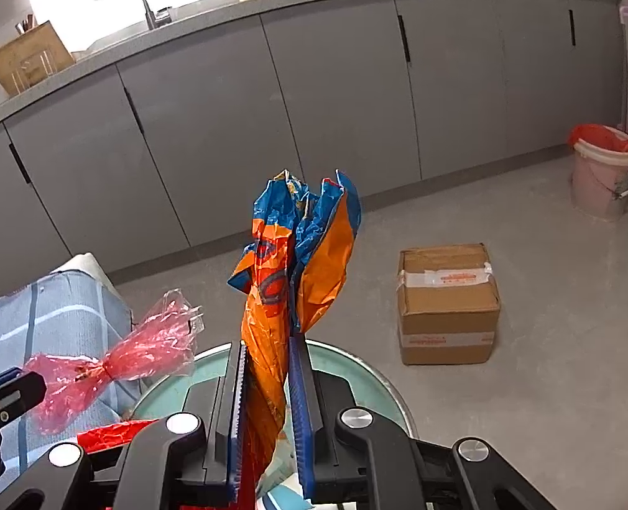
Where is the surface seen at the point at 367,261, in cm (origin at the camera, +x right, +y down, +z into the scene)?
(16.0, 2.0, 115.1)

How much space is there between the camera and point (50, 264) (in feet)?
3.799

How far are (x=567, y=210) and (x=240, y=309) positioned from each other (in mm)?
1155

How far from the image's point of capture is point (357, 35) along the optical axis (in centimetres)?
98.4

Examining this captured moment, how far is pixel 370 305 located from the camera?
3.307 ft

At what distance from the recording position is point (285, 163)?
1.168m

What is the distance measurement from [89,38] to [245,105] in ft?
2.896

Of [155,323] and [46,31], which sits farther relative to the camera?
[46,31]

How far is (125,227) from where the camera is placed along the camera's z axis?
3.798ft

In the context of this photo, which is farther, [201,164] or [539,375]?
[201,164]

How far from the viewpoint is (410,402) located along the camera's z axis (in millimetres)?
753

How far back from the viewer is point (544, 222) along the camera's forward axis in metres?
1.117

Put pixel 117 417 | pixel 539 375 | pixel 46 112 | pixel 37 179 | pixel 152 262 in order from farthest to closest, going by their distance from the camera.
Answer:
pixel 152 262 > pixel 37 179 > pixel 46 112 > pixel 539 375 > pixel 117 417

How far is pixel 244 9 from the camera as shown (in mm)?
870

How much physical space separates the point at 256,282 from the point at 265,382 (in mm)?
32

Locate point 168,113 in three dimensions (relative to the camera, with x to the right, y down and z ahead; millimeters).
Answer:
(-407, -410, 994)

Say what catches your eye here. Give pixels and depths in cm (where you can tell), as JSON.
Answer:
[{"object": "round pale-green metal basin", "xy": [366, 373], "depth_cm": 26.6}, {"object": "taped brown cardboard box", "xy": [447, 305], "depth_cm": 72.9}, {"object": "red bag", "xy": [605, 140]}, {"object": "orange-and-blue crumpled foil snack bag", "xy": [298, 268], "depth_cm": 12.4}]

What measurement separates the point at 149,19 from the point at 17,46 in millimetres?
583
